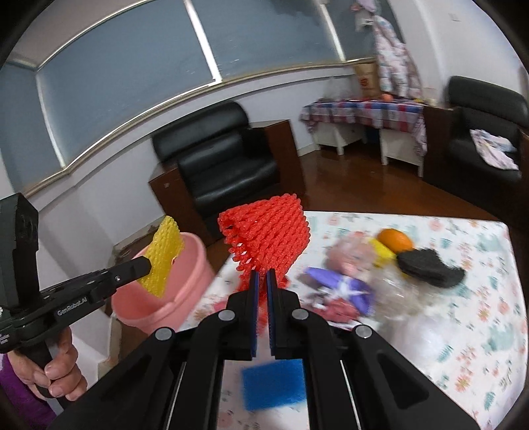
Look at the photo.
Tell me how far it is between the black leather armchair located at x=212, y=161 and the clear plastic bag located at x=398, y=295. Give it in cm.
146.8 cm

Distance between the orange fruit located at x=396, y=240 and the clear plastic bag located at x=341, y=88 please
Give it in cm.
186.5 cm

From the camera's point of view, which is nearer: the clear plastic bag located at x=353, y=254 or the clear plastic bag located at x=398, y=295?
the clear plastic bag located at x=398, y=295

